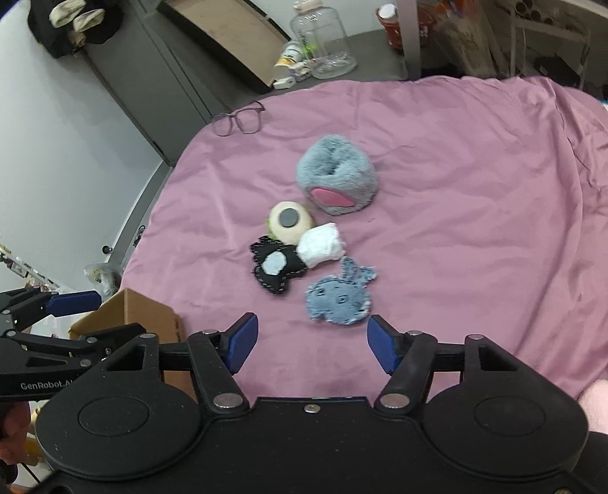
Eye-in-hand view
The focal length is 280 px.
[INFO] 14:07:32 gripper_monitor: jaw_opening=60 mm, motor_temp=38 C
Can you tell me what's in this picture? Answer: Your dark gripper with blue-tipped jaws is facing a wrinkled pink cloth with several small soft items and a pair of glasses on it, with a clear jar and other items behind.
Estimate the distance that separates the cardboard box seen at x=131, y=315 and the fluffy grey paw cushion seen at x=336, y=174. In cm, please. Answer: 26.6
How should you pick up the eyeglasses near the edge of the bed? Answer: Grip them gently by the frame and avoid squeezing or touching the lenses.
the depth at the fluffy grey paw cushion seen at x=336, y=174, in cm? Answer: 29.7
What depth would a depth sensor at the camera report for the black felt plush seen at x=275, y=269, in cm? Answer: 30.2
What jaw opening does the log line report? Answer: 60 mm
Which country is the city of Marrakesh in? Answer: Marrakesh is in Morocco.
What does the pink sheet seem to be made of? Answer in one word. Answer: Fabric
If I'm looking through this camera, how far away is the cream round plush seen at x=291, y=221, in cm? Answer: 32.5
